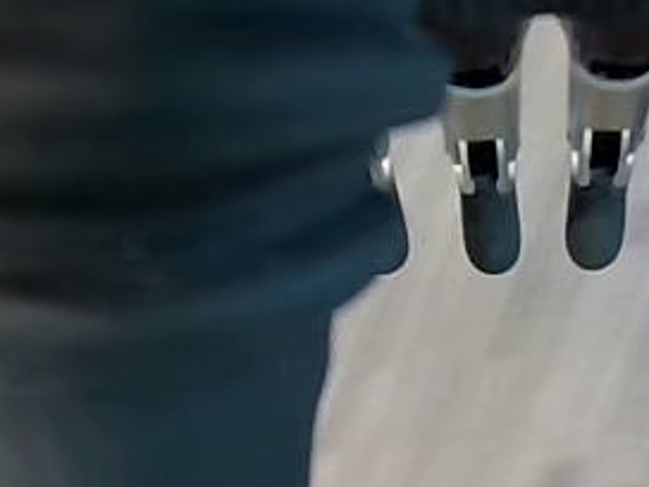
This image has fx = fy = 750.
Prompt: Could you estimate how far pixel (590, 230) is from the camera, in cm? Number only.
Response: 18.1

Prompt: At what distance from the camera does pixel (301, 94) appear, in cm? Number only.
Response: 5.7

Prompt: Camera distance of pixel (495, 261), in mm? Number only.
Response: 191

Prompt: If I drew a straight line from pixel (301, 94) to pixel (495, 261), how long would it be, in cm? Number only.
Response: 14.1

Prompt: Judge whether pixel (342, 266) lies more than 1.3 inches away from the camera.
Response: Yes

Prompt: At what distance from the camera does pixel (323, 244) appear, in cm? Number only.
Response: 6.4

